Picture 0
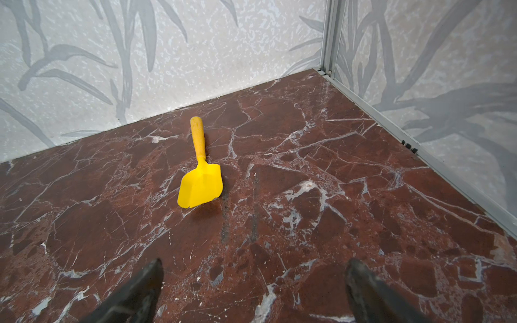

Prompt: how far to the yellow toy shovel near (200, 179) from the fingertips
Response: 0.231 meters

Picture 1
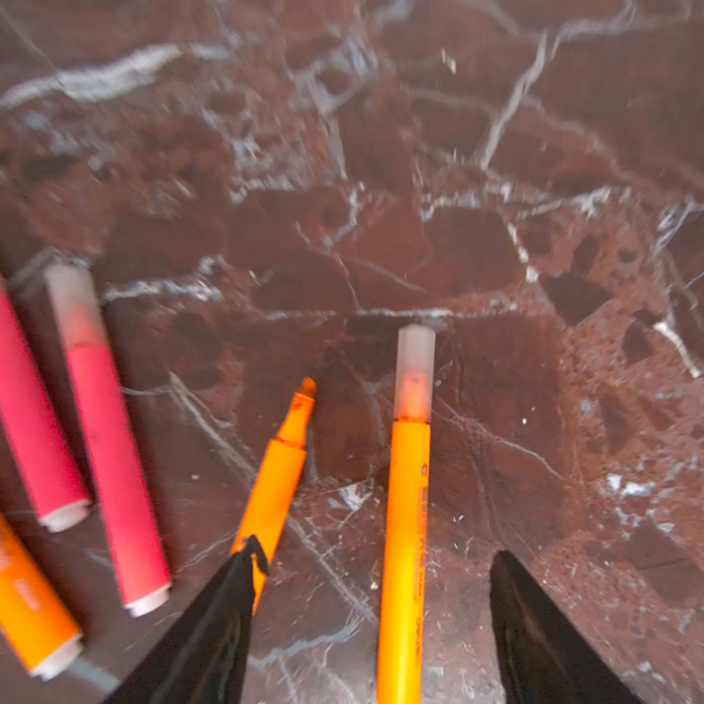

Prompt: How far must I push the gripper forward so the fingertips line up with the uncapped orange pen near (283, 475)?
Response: 0.054 meters

